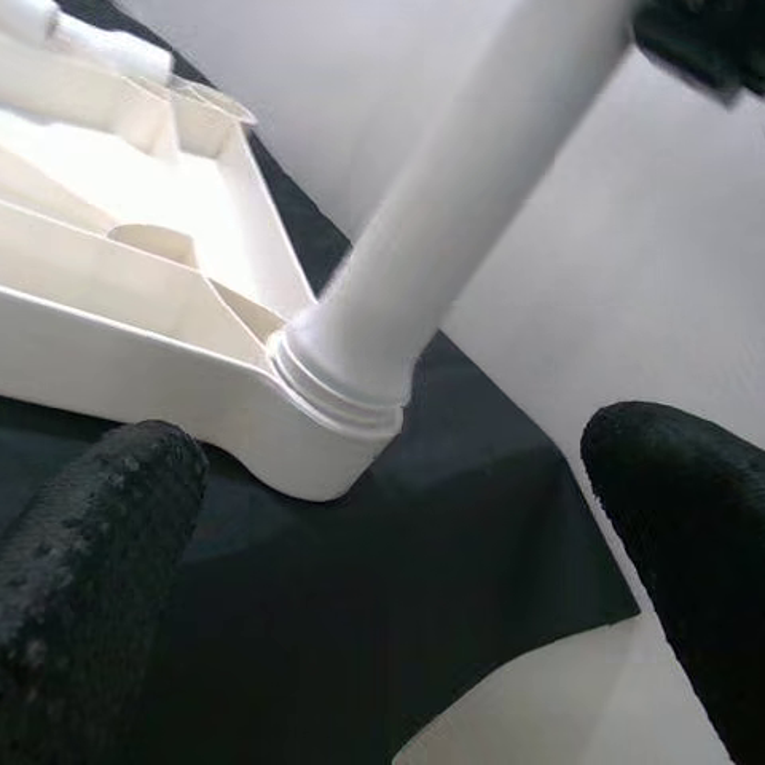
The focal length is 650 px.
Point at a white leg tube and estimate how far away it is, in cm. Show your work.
Position in the image: (348, 351)
Edge pixels: (412, 158), (506, 227)
Apparent size = sqrt((506 - 412)^2 + (227 - 158)^2) = 117 px
Physical size: about 3.7 cm
Distance from the camera = focal length * physical size / apparent size = 650 * 3.7 / 117 = 20.6 cm
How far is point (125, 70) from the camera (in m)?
0.412
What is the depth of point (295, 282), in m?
0.283
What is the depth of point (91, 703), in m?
0.064
